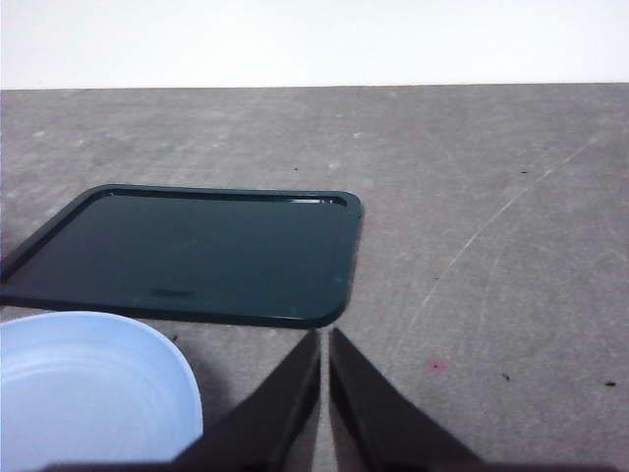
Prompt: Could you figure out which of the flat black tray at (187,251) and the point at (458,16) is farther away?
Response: point at (458,16)

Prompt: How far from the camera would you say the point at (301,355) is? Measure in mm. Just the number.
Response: 104

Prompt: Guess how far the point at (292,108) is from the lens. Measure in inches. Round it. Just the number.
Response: 25

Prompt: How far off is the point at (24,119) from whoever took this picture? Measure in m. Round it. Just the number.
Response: 0.65

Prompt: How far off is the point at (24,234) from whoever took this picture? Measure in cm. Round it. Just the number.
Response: 38

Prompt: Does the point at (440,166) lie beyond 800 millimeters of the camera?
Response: no

